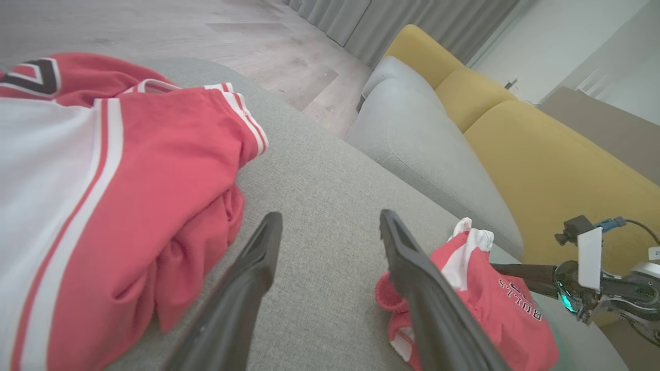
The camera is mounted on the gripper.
Input: Tell me how far it is between the spot at pixel column 457, row 33 and the yellow sofa located at column 541, row 155.
a: 4581 mm
b: 2892 mm
Output: b
Input: Need depth of the spot at pixel column 457, row 33 from the camera.
a: 3027 mm
b: 4414 mm
c: 6437 mm
Output: a
Input: Estimate the distance between the camera and the yellow sofa located at column 541, row 155.
a: 479 mm
b: 939 mm
Output: b
Input: Tell me how far into the scene the spot at pixel column 131, row 201 sits, measured from the camera.
a: 122 mm
b: 59 mm
Output: a
Input: The spot at pixel column 149, row 81 is further than the spot at pixel column 54, row 343 by how much?
a: 133 mm
b: 243 mm
c: 72 mm
d: 40 mm
Output: c
